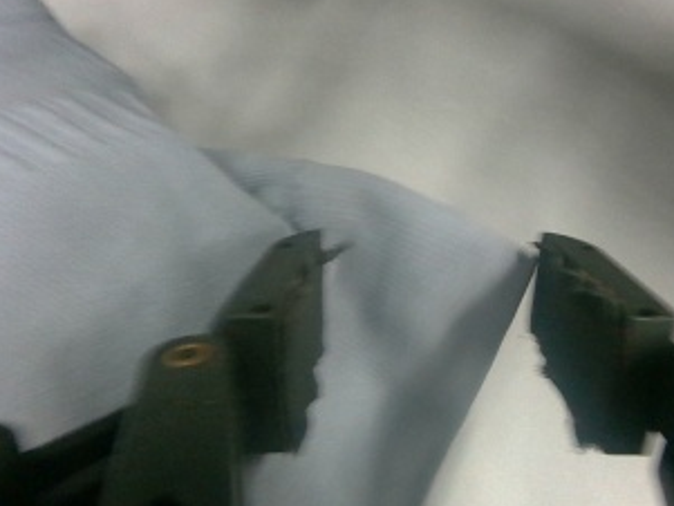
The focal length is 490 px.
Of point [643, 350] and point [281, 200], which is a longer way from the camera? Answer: point [281, 200]
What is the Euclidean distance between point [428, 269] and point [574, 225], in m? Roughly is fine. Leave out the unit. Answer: 0.06
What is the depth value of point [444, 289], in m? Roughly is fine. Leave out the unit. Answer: 0.13
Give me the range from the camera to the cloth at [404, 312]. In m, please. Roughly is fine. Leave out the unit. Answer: 0.13
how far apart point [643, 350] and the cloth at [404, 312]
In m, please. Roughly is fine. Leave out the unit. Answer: 0.07
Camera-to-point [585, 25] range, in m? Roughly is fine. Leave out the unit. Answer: 0.18
